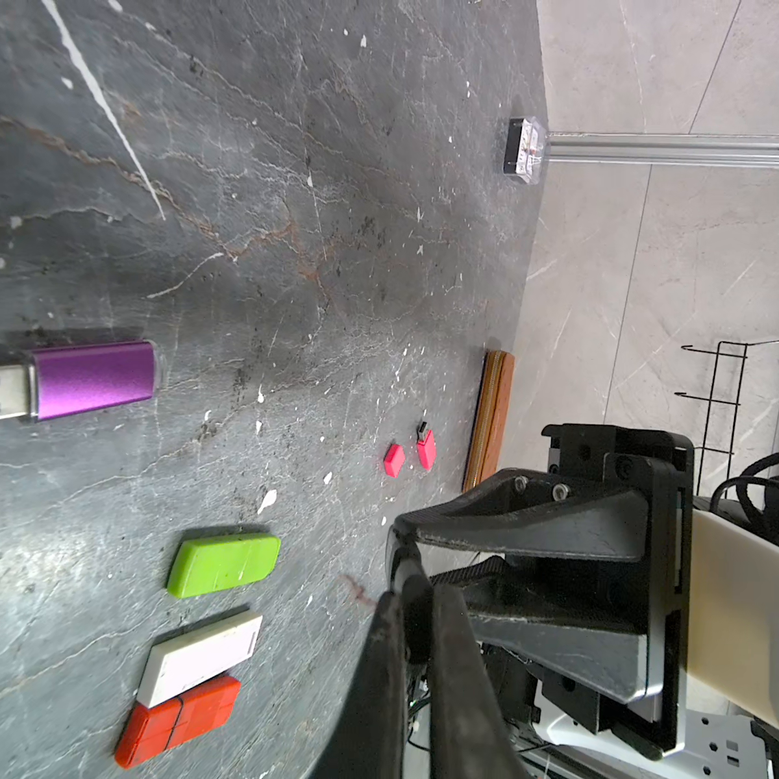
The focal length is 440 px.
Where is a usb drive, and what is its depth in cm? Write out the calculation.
Pixel: (68, 380)
Edge pixels: (50, 348), (58, 416)
Size in the image = √((58 - 50)² + (416 - 348)²) = 68 px
True size ≈ 1.6 cm
Depth = focal length · true size / size in the image = 440 · 1.6 / 68 = 10.4 cm
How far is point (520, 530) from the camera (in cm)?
13.3
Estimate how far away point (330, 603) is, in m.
0.293
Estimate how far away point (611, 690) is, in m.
0.134
